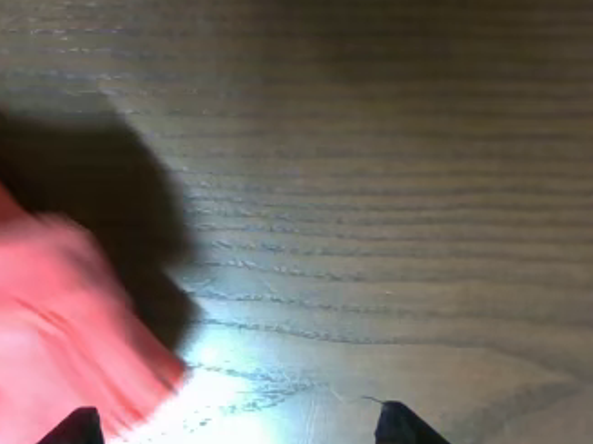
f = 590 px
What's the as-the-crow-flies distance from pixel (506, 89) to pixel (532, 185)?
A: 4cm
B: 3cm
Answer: B
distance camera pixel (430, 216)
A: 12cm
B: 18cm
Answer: B
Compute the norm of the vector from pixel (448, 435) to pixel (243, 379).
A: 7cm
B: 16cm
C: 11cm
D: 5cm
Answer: A
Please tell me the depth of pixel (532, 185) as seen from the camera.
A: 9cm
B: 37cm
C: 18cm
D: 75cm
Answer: C
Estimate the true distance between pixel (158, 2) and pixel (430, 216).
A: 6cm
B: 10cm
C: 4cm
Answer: B
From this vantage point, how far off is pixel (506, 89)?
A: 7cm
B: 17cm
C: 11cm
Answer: B
